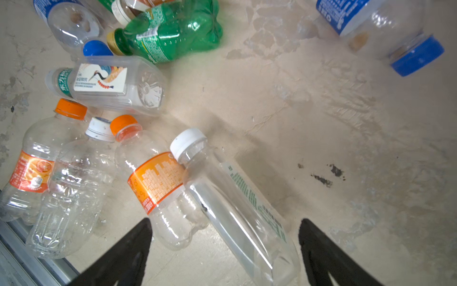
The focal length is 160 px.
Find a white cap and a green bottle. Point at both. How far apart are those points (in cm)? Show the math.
White cap: at (191, 135), depth ~ 17.0 cm
Green bottle: at (176, 28), depth ~ 18.5 cm
Offset in the image plane ~ 11.7 cm
Depth offset = 18.5 - 17.0 = 1.5 cm
Straight-line distance = sqrt(offset in the image plane**2 + depth offset**2) = sqrt(11.7**2 + 1.5**2) = 11.8 cm
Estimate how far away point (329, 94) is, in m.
0.191
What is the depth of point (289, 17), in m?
0.206
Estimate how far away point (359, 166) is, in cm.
18.0
